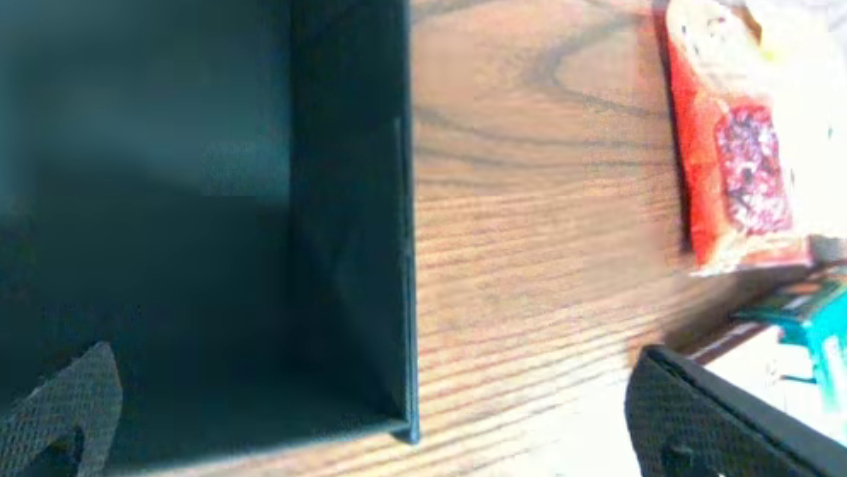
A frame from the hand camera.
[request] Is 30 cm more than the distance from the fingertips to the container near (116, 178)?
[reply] Yes.
